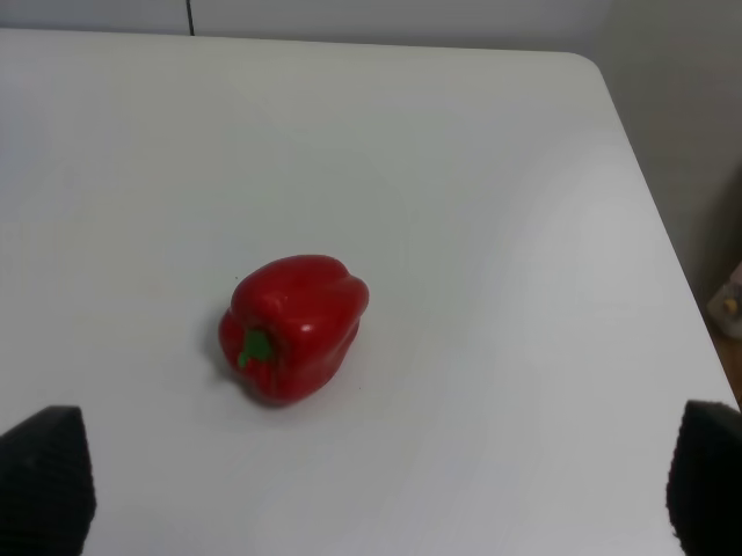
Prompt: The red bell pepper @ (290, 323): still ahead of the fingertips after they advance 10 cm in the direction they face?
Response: yes

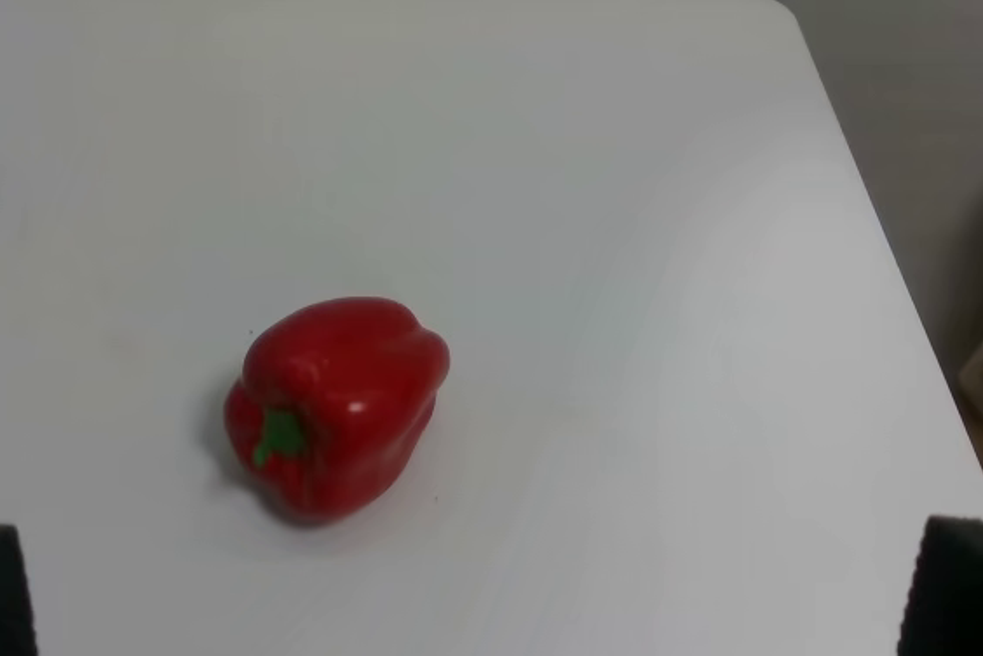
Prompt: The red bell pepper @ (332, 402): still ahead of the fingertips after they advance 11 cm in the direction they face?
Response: yes

